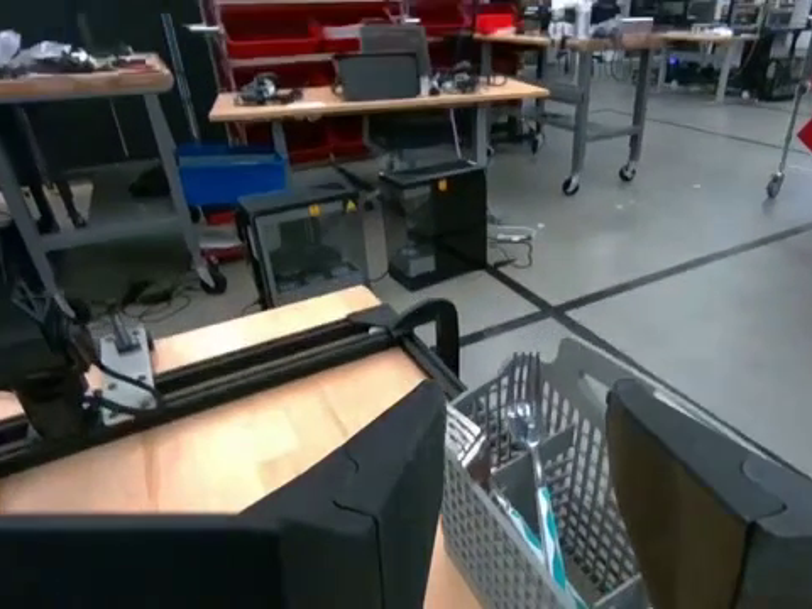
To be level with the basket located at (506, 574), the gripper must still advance 16.3 cm.
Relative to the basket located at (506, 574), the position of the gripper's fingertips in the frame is higher.
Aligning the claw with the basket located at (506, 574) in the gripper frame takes 1.0 cm right and 21.9 cm down.
